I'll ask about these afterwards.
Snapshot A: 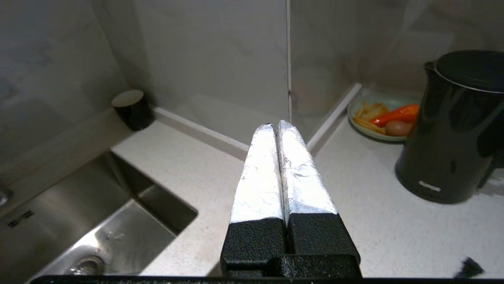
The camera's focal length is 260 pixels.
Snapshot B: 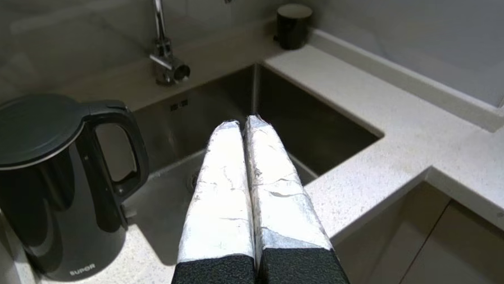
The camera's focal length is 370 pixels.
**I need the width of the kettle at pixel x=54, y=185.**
I'd estimate 19.4 centimeters.

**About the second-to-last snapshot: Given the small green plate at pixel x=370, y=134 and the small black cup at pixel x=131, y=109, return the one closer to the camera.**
The small green plate is the nearer one.

